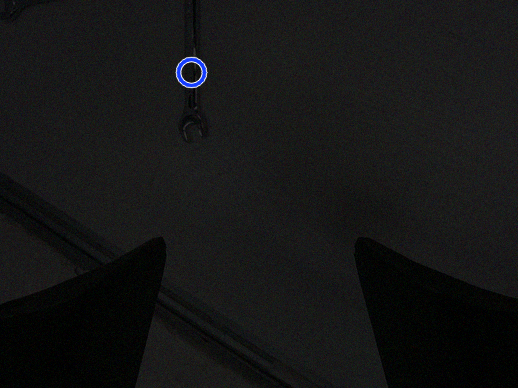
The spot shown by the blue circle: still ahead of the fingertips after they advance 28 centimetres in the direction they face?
no
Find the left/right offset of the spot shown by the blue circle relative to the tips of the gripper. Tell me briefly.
Should be 5.5 centimetres left.
